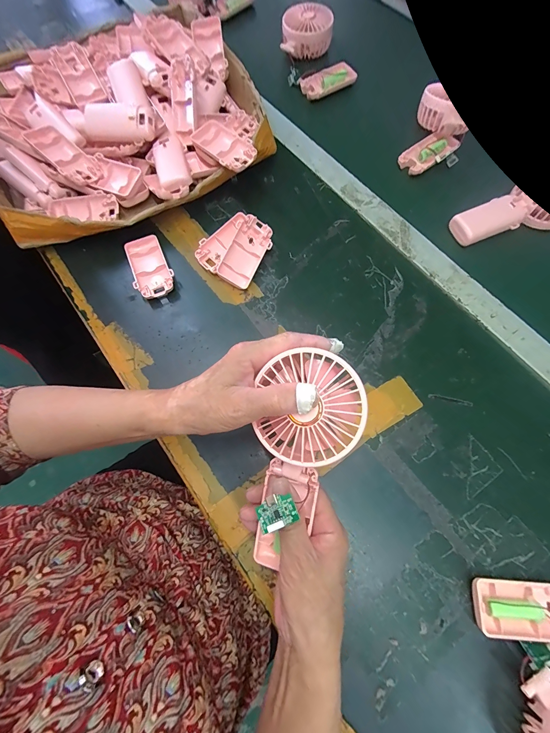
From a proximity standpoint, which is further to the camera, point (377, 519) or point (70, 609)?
point (377, 519)

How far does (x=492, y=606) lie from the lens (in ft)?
0.924

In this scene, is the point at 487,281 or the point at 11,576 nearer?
the point at 11,576

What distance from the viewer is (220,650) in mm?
292

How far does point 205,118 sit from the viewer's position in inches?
16.83

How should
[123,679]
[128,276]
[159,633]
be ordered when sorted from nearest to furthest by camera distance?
[123,679] → [159,633] → [128,276]

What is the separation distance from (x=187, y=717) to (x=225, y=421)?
18.0 centimetres

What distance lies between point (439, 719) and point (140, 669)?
0.884ft

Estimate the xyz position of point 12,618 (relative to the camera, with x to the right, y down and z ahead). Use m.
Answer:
(-0.142, 0.136, 0.163)

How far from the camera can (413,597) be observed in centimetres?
29.2

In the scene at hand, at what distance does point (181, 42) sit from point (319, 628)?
723 millimetres

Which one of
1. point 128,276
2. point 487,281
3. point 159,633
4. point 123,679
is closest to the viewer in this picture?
point 123,679

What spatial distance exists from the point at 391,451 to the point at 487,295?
24.2 cm

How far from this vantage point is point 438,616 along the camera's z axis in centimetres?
28.8

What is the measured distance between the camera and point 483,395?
353 millimetres

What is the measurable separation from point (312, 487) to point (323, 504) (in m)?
0.020

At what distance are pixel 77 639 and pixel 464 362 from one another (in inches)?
16.96

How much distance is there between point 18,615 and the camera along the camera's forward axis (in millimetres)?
165

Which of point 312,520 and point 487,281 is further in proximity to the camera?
point 487,281

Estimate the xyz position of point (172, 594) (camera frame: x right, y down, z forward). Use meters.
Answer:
(-0.090, 0.200, 0.264)

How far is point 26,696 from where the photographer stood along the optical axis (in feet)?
0.497

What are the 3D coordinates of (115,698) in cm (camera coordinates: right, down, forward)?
(-9.1, 18.9, 17.1)

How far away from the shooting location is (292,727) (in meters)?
0.203
